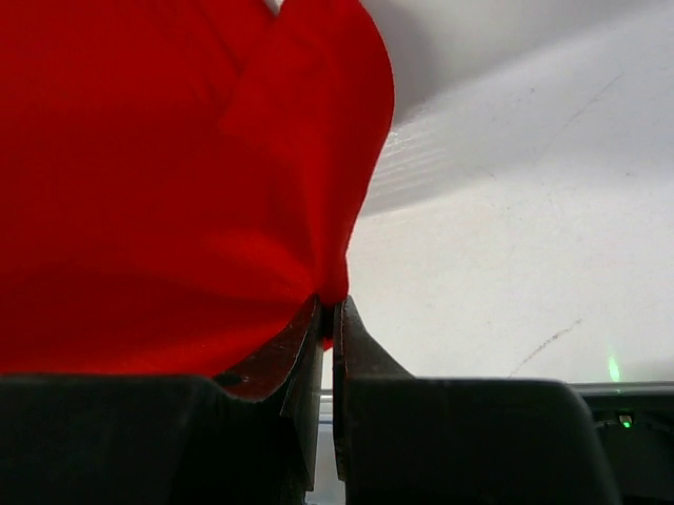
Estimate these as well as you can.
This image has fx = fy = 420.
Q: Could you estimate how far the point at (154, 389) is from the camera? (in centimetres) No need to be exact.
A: 3 centimetres
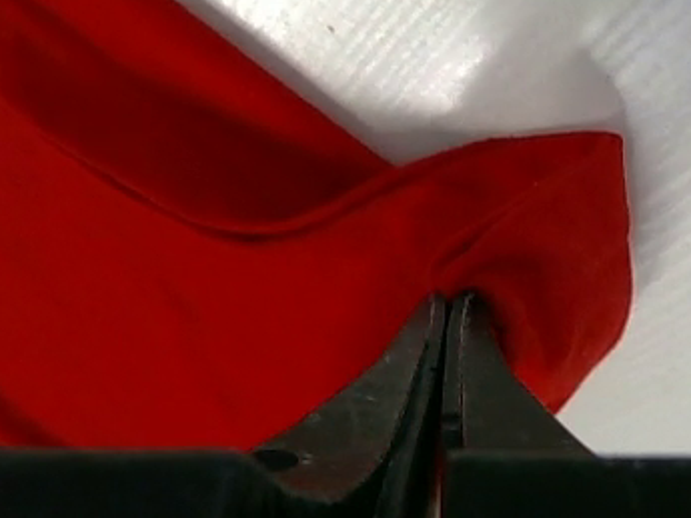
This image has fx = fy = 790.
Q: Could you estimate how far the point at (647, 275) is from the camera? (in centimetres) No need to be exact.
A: 20 centimetres
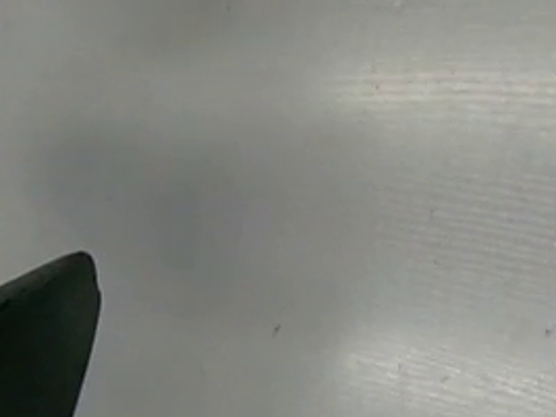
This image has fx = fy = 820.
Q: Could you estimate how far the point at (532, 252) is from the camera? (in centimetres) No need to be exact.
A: 35 centimetres
